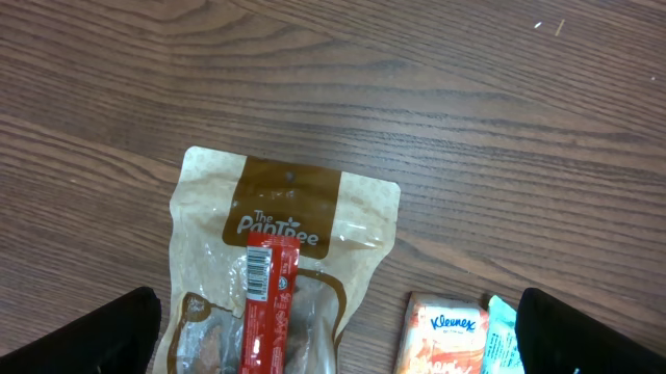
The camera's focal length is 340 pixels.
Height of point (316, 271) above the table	30 millimetres.
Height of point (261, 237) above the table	30 millimetres.
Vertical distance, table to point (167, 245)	0 millimetres.
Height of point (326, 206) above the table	17 millimetres.
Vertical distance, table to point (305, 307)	27 millimetres.
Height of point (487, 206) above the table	0 millimetres.
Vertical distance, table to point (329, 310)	19 millimetres.
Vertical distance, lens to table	246 millimetres.
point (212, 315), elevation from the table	15 millimetres.
